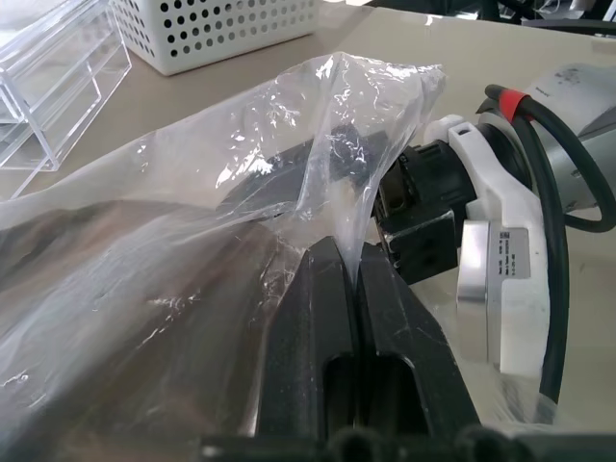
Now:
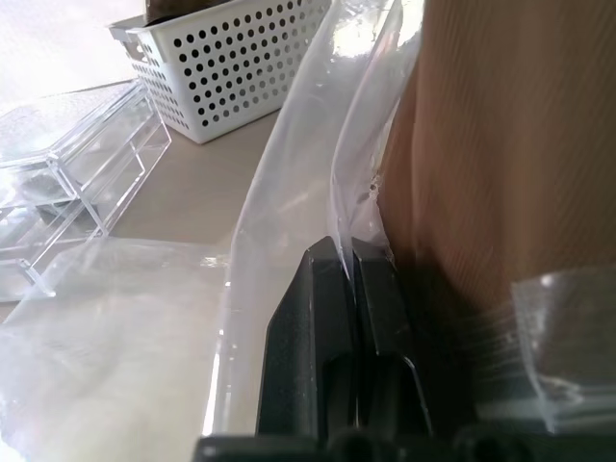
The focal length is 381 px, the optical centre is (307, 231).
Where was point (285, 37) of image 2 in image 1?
out of view
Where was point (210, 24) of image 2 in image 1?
out of view
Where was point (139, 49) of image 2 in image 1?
out of view
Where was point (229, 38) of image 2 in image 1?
out of view
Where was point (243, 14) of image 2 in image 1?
out of view
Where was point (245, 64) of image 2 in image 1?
out of view
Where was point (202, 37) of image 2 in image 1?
out of view
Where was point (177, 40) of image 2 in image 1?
out of view
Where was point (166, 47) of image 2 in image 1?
out of view
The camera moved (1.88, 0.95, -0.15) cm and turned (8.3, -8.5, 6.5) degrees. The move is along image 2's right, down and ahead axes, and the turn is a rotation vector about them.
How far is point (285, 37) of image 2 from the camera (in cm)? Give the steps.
In image 1: out of view, so can't triangulate
Estimated depth: about 39.1 cm
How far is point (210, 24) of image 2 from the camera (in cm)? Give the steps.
In image 1: out of view, so can't triangulate
Estimated depth: about 34.0 cm
